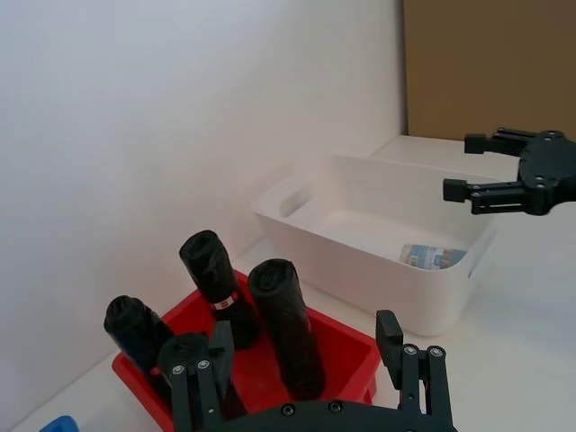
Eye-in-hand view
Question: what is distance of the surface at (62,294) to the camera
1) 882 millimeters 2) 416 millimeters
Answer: 2

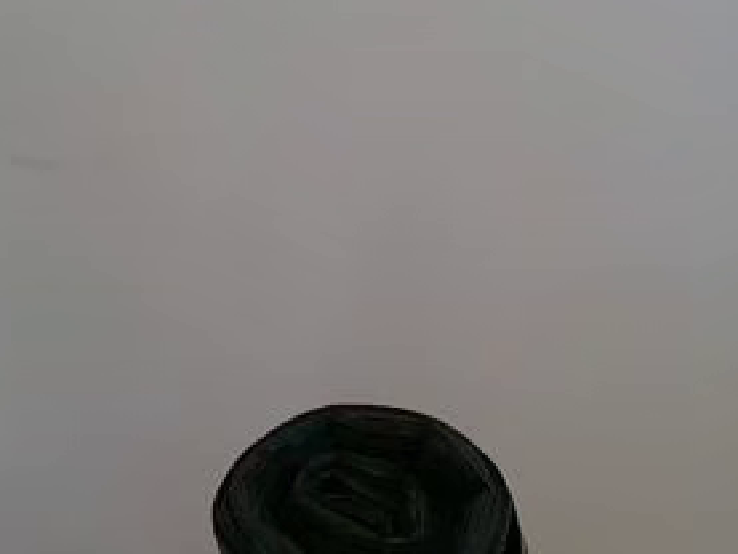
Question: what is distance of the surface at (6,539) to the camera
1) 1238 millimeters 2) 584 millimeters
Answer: 2

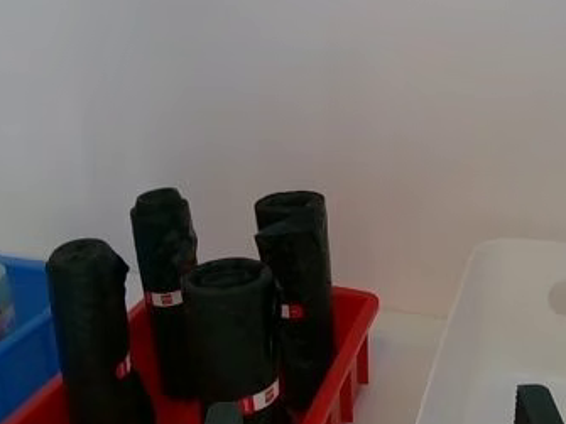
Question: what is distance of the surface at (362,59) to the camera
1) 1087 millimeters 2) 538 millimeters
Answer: 2

